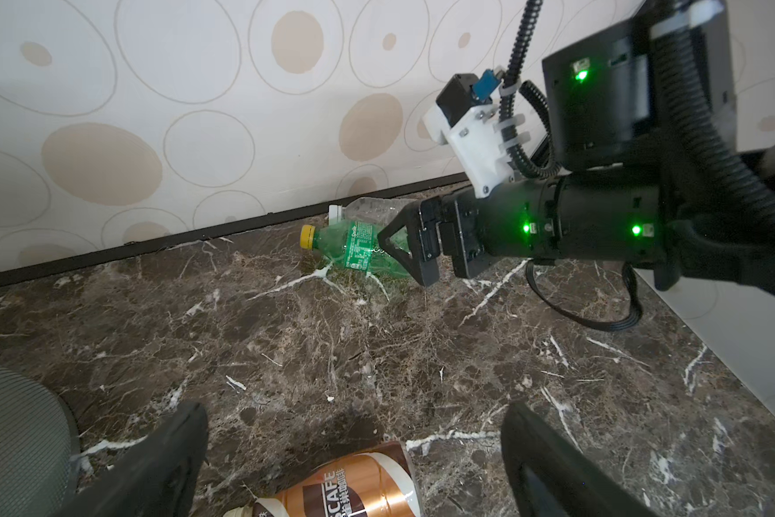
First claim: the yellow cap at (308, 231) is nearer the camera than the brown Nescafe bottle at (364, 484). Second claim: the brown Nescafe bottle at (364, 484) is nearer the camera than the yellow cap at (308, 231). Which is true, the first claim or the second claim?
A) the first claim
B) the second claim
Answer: B
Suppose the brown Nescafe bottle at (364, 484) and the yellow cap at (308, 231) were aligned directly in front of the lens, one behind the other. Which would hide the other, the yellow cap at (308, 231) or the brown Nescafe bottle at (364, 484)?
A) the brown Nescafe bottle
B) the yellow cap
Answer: A
